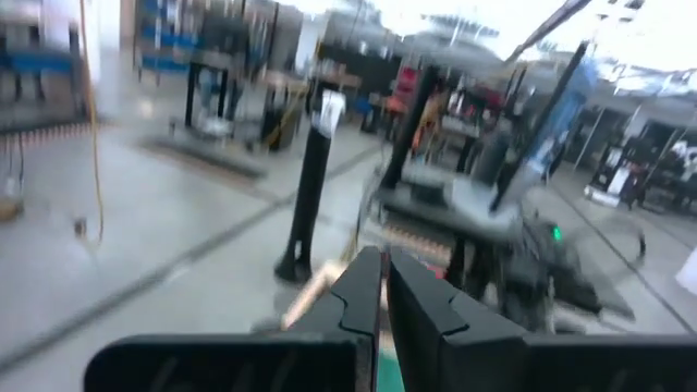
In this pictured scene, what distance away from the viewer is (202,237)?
241.4cm

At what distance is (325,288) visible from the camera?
2.589 ft

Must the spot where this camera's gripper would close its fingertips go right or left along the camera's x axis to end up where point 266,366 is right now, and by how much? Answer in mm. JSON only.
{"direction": "left", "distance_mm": 19}

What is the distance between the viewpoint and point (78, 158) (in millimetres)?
3001

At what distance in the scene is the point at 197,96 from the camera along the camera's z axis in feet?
15.049

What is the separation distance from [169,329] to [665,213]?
638.5 cm

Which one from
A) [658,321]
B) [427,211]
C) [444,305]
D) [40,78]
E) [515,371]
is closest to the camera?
[515,371]

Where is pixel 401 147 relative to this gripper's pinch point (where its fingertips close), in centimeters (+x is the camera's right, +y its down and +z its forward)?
(14.3, -17.9, 98.2)

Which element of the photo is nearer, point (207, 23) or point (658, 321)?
point (658, 321)

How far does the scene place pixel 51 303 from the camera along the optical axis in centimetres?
161.0

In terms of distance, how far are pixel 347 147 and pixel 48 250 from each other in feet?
12.766

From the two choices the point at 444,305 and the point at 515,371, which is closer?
the point at 515,371

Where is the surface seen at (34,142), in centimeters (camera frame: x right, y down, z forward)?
(-275.6, -49.8, 303.1)

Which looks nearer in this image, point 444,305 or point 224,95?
point 444,305

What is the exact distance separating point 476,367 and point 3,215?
2.903 metres

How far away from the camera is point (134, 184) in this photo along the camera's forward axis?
2853mm

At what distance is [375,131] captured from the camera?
5324mm

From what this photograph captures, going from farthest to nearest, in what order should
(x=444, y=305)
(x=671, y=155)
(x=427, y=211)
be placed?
1. (x=671, y=155)
2. (x=427, y=211)
3. (x=444, y=305)

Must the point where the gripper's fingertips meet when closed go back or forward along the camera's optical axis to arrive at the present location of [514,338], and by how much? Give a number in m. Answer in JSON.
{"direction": "back", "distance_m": 0.070}

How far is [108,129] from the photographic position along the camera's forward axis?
12.464 feet

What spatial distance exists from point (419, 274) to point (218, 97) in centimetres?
495.7

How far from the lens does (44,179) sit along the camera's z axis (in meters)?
2.568

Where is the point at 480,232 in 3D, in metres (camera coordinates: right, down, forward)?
(0.367, 0.094, 1.002)

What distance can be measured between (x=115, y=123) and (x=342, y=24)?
3.089 meters

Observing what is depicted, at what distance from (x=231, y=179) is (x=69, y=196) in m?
1.319

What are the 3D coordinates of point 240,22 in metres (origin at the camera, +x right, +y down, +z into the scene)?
(-1.257, -1.998, 3.952)

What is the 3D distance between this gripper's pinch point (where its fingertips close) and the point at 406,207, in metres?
0.949
